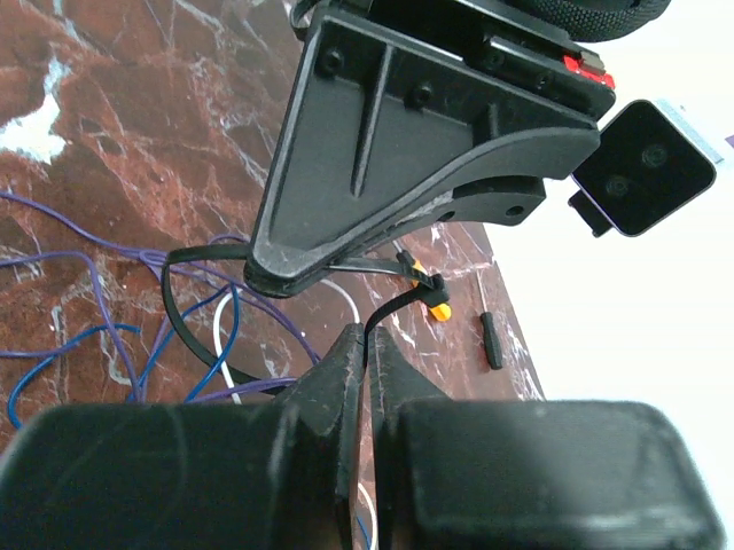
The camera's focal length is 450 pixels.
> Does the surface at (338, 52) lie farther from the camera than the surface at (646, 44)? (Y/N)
N
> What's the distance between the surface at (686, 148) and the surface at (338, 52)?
12.7cm
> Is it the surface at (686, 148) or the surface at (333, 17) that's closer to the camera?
the surface at (333, 17)
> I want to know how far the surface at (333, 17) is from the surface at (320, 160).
4.3cm
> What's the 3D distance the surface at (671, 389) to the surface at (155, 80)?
68.3cm
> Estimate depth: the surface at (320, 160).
12.5cm
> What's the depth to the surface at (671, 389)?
59.8cm
